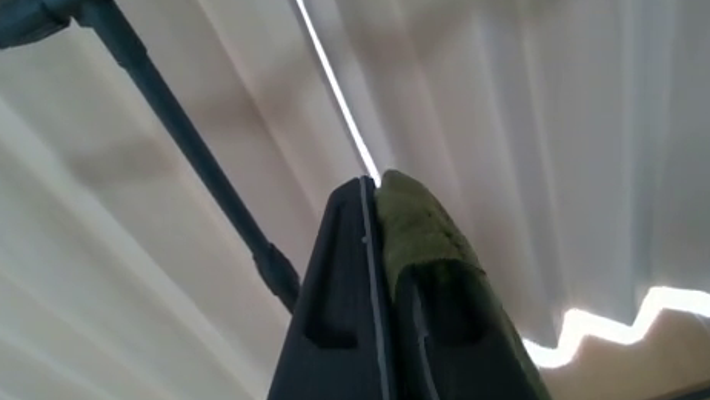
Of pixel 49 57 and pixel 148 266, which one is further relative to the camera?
pixel 148 266

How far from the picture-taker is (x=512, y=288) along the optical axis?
1.042 m

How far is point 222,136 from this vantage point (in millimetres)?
728

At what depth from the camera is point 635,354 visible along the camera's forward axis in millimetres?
1141

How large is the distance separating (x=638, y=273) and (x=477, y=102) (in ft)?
1.949

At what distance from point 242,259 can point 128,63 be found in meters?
0.628

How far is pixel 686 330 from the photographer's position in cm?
114.1

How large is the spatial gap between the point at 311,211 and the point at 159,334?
461 millimetres

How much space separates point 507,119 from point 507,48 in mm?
109

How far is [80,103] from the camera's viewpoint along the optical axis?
0.661 meters

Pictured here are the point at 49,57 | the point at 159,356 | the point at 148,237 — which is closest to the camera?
the point at 49,57

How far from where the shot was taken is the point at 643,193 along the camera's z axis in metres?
0.908

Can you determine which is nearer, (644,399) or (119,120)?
(119,120)

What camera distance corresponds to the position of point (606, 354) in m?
1.161

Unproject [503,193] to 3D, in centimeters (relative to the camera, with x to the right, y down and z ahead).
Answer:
(25.0, -1.1, 86.1)

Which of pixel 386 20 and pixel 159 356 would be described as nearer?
pixel 386 20

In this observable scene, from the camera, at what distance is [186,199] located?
800 mm

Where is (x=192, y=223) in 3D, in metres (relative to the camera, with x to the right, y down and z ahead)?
(-0.272, 0.040, 0.835)

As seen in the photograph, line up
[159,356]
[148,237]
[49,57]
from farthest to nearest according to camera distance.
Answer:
[159,356], [148,237], [49,57]

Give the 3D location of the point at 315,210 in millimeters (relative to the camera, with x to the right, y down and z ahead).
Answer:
(-68, 18, 865)

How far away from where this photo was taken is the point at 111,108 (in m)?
0.680

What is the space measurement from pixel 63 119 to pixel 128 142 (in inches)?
3.43

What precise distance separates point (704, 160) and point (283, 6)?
762 millimetres
